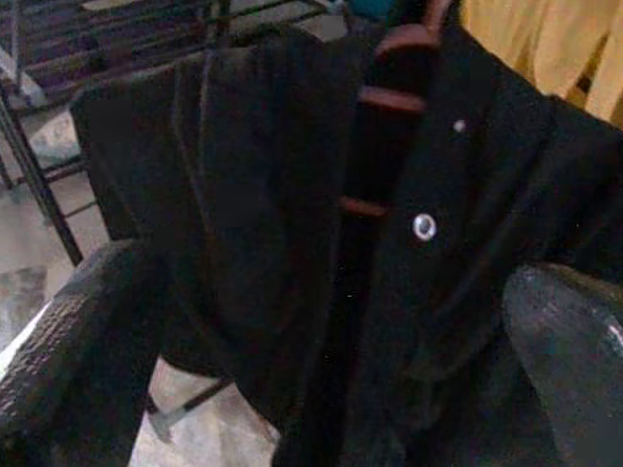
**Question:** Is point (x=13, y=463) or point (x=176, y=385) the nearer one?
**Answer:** Point (x=13, y=463)

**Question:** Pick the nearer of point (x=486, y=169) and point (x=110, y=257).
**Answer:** Point (x=110, y=257)

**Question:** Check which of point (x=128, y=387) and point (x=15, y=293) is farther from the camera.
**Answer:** Point (x=15, y=293)

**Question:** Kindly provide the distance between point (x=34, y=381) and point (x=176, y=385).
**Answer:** ~860 mm

